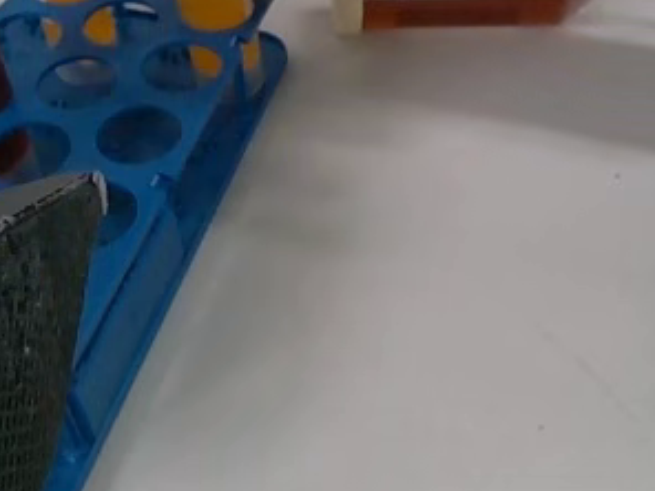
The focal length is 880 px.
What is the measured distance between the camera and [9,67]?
0.30m

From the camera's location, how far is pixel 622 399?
27.5 centimetres

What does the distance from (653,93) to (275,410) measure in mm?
207

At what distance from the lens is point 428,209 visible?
1.055ft

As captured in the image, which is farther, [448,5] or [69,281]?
[448,5]

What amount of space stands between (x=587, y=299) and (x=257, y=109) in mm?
142

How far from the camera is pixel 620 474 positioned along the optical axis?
10.28 inches

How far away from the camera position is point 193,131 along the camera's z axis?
28.2cm

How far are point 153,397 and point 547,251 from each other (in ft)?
0.46

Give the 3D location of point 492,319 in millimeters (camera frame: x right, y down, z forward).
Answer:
(54, 24, 293)

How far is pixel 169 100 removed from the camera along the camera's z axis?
292 mm

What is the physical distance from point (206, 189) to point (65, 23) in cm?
8.3

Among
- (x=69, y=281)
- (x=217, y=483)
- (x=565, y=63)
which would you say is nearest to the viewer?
(x=69, y=281)

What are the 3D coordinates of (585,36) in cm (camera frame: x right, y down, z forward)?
(11.4, -9.3, 38.2)

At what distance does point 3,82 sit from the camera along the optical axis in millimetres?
286

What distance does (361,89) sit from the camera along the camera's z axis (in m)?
0.36

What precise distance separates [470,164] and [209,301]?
0.11m

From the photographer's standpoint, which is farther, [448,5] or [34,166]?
[448,5]

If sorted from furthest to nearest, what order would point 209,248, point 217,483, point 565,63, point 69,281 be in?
point 565,63 > point 209,248 > point 217,483 > point 69,281

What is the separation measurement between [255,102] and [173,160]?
0.08 meters

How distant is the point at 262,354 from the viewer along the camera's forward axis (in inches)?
11.25

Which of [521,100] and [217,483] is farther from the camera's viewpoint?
[521,100]

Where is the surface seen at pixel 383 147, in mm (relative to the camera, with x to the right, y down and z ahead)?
(22, -39, 340)
